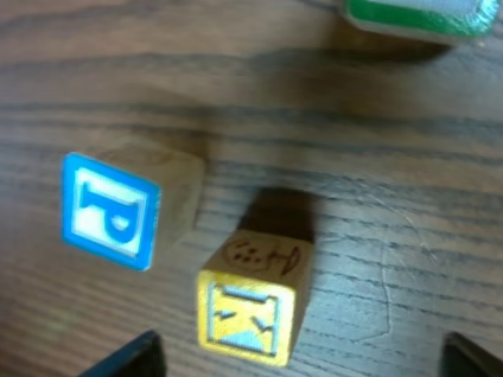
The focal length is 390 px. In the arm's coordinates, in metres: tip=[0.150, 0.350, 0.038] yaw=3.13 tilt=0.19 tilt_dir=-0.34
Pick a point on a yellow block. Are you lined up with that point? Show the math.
Yellow block: pixel (254, 276)
Where the gripper would land: (324, 263)
Gap right in the picture ≈ -0.017 m
Gap up in the picture ≈ 0.009 m, after correcting for the viewing angle (in raw pixels, the point is below the landing spot)
Picture right, in the arm's axes = (cos(yaw), sin(yaw)) = (cos(3.13), sin(3.13)) = (-1.000, 0.012)
Picture up, in the arm's axes = (-sin(yaw), cos(yaw)) = (-0.012, -1.000)
Move = gap right × picture right + gap up × picture up = -0.017 × (-1.000, 0.012) + 0.009 × (-0.012, -1.000) = (0.017, -0.009) m
Goal = tip + move = (0.150, 0.350) + (0.017, -0.009) = (0.167, 0.341) m
Distance to move = √(0.017² + (-0.009)²) = 0.019 m
Lined up (within 0.02 m)? 0.019 < 0.02, so yes
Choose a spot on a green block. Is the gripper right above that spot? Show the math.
Green block: pixel (450, 21)
Where the gripper would land: (324, 263)
Gap right in the picture ≈ 0.027 m
Gap up in the picture ≈ 0.075 m
Picture right, in the arm's axes = (cos(yaw), sin(yaw)) = (cos(3.13), sin(3.13)) = (-1.000, 0.012)
Picture up, in the arm's axes = (-sin(yaw), cos(yaw)) = (-0.012, -1.000)
Move = gap right × picture right + gap up × picture up = 0.027 × (-1.000, 0.012) + 0.075 × (-0.012, -1.000) = (-0.028, -0.075) m
Goal = tip + move = (0.150, 0.350) + (-0.028, -0.075) = (0.122, 0.275) m
Distance to move = √((-0.028)² + (-0.075)²) = 0.080 m
Lined up (within 0.02 m)? 0.080 ≥ 0.02, so no
